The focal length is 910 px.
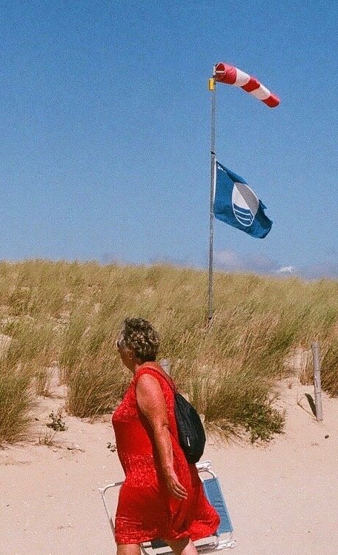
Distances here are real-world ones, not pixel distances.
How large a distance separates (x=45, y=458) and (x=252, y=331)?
15.4ft

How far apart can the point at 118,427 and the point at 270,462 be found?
17.3 ft

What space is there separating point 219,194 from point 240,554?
7.55m

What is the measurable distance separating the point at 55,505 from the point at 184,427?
350 cm

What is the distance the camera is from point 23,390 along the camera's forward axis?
9587 mm

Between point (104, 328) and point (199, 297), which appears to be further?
point (199, 297)

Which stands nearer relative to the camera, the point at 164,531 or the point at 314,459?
the point at 164,531

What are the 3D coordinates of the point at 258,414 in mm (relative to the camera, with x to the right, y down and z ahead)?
(1077, 1660, 10934)

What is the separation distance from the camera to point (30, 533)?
7650mm

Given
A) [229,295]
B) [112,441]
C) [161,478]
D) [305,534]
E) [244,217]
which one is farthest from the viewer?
[229,295]

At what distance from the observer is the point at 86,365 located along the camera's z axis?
10.5m

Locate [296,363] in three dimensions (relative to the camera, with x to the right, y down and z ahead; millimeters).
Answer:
(1849, 1258, 13204)

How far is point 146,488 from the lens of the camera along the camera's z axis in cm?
526

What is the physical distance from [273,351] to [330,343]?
1.09m

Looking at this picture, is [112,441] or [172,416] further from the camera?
[112,441]

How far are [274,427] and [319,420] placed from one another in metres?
1.08

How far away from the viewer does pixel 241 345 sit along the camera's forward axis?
12457mm

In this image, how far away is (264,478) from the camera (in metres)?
9.78

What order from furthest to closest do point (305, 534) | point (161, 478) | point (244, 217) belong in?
point (244, 217), point (305, 534), point (161, 478)

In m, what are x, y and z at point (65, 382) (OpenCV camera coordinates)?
(-1.22, 1.24, 10.73)

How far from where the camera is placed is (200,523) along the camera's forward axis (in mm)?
5483

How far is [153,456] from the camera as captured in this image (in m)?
5.25

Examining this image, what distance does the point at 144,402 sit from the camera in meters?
5.13
